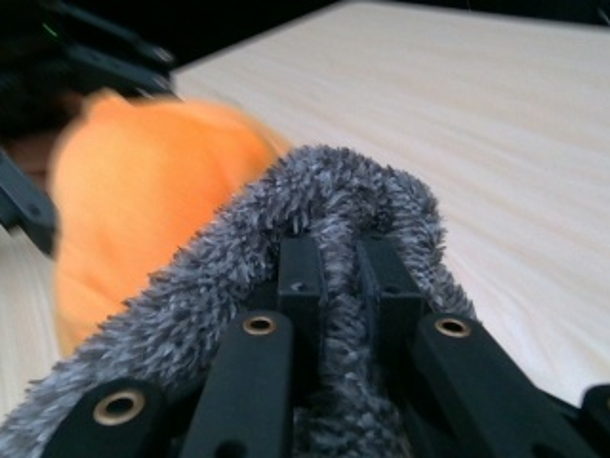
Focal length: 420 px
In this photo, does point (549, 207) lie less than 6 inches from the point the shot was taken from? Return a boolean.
false
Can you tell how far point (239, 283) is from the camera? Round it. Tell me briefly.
Approximately 3 inches.
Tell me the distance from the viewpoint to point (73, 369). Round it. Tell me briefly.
Depth: 3 inches.
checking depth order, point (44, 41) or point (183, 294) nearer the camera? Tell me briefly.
Point (183, 294), by the look of it.
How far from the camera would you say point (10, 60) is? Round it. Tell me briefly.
It's roughly 7 inches from the lens.
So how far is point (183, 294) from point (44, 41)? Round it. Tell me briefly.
Around 7 inches, point to point.
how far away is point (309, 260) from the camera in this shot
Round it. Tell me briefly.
3 inches.
